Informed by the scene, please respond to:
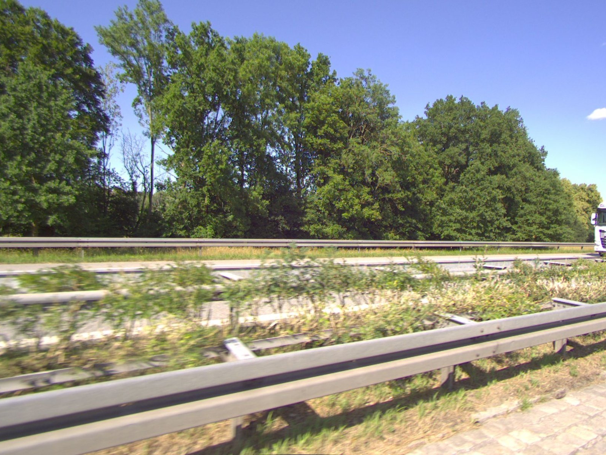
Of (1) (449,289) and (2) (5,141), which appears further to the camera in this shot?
(2) (5,141)

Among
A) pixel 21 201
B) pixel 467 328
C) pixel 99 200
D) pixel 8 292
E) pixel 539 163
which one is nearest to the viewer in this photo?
pixel 8 292

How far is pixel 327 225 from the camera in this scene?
44456mm

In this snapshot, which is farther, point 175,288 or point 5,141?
point 5,141

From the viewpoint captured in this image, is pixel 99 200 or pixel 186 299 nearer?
pixel 186 299

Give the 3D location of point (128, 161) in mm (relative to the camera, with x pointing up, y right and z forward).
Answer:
(7355, -20300, 43300)

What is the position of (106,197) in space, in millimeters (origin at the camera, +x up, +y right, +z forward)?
(3335, -22509, 42717)

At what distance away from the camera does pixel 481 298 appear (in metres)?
3.66

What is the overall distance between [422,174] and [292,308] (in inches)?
2520

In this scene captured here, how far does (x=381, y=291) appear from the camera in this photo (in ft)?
12.1

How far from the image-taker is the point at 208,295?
2998 millimetres

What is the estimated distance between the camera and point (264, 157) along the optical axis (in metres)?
41.1

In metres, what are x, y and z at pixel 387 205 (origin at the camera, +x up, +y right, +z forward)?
(3.04, 12.11, 53.75)

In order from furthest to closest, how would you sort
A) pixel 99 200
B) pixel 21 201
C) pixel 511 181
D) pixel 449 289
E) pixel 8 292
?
pixel 511 181, pixel 99 200, pixel 21 201, pixel 449 289, pixel 8 292

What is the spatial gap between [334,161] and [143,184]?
2115 centimetres

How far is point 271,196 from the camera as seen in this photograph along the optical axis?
166 feet

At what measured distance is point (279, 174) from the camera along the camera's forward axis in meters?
43.7

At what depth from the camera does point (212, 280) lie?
335 centimetres

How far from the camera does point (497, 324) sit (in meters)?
3.11

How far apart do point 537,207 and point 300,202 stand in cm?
3667

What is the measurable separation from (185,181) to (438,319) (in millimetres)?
40964

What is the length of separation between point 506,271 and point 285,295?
11.2ft

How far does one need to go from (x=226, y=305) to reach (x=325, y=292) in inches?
36.0
